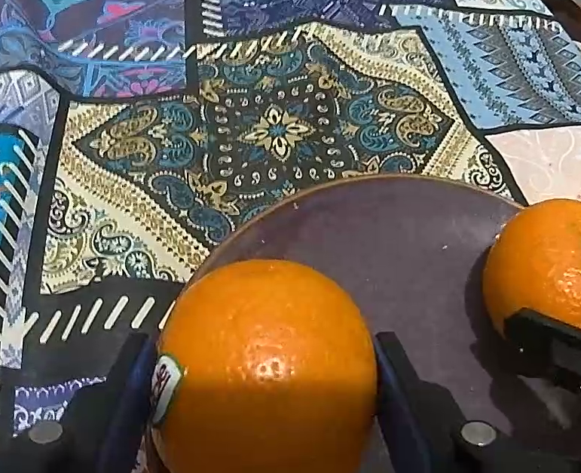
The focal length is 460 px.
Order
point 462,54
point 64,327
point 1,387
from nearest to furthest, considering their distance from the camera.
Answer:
point 1,387 < point 64,327 < point 462,54

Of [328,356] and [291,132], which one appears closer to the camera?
[328,356]

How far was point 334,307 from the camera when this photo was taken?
4.00 inches

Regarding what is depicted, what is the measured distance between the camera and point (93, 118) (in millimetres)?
230

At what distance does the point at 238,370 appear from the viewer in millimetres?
87

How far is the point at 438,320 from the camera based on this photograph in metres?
0.169

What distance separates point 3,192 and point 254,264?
0.132 m

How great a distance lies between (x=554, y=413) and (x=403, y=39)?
24.6 centimetres

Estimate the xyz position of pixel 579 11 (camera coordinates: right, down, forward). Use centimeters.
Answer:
(136.3, -102.3, 165.9)

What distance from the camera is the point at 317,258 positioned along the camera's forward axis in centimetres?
17.3

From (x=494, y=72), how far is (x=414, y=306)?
0.721ft

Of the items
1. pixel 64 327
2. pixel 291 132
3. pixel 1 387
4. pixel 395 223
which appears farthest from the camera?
pixel 291 132

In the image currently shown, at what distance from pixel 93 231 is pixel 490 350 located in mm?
171

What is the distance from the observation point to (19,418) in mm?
134

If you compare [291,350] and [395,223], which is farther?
[395,223]

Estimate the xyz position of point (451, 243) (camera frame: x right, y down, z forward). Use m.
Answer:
(0.067, 0.003, 0.184)

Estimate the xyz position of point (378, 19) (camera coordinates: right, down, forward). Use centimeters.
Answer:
(6.4, -15.3, 29.9)

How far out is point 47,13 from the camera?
24.8 centimetres

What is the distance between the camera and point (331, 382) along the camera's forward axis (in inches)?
3.57

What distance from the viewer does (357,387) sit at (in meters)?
0.094

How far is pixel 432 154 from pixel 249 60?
0.409 feet

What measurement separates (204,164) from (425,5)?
0.749ft

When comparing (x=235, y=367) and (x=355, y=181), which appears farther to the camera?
(x=355, y=181)
